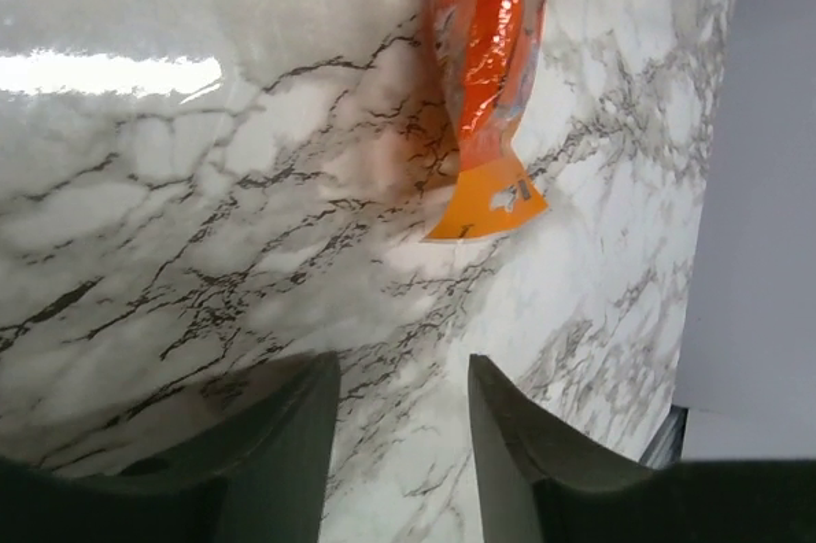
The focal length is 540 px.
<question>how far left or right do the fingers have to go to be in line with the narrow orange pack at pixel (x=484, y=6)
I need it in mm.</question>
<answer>Right: 21 mm</answer>
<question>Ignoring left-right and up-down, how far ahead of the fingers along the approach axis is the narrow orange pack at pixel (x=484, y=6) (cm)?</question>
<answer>5.8 cm</answer>
